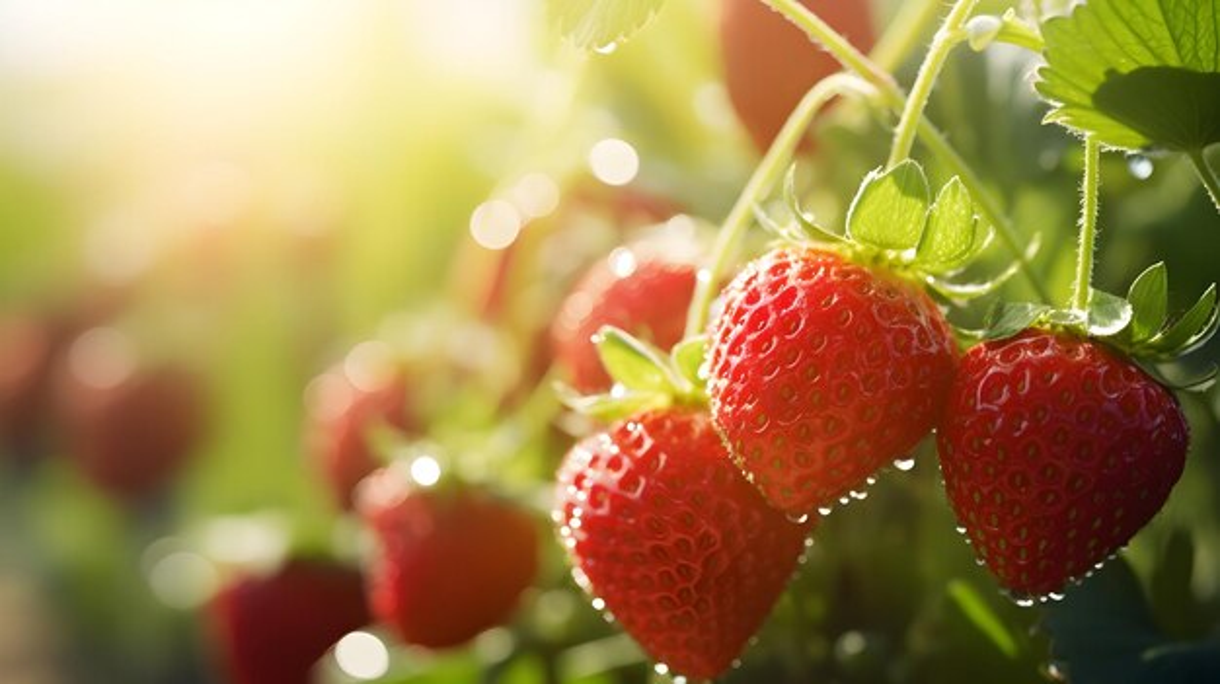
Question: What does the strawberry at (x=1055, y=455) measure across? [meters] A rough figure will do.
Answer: 0.04

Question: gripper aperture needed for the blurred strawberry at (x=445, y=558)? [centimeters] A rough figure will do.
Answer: 3

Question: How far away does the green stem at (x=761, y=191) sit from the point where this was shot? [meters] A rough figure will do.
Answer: 0.37

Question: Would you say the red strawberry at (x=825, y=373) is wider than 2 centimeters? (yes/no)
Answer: Yes

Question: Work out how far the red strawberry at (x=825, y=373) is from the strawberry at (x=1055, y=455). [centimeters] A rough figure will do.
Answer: 3

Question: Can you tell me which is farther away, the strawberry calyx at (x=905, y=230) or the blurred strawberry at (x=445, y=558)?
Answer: blurred strawberry

